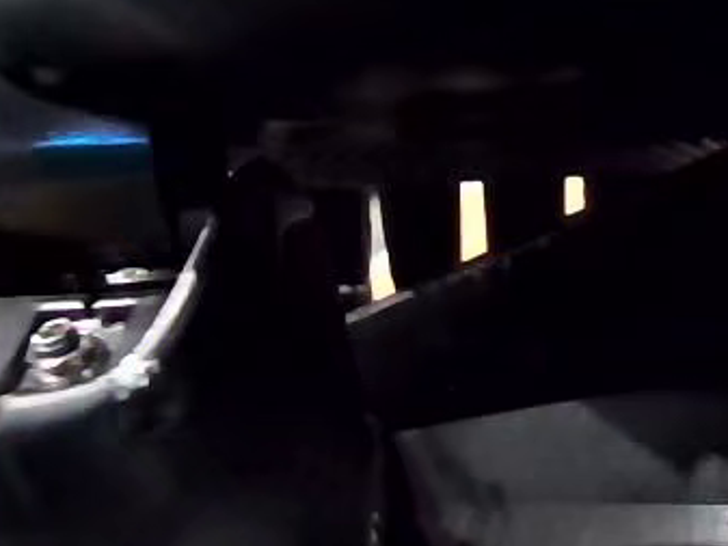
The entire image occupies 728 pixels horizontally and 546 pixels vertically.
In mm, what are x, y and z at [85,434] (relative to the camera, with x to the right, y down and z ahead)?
(-23, 14, 57)

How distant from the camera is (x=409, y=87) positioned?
64 millimetres

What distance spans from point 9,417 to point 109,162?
0.95 inches

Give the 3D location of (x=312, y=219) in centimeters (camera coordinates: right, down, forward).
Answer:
(-0.6, -0.7, 8.3)

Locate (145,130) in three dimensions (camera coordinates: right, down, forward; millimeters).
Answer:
(-21, -14, 64)

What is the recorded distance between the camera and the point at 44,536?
6.1 cm

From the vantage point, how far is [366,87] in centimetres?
6.3

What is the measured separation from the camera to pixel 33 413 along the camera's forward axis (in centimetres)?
5.6

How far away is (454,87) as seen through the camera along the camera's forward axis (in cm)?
6.4

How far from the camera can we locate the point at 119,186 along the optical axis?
0.211 feet

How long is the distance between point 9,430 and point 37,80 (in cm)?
3.2

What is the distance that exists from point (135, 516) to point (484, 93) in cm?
5.3

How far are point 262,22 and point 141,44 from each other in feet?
0.037

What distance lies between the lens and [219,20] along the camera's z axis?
57 mm

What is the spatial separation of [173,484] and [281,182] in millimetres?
34

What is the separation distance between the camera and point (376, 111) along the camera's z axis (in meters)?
0.069

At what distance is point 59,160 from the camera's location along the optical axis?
0.064 meters
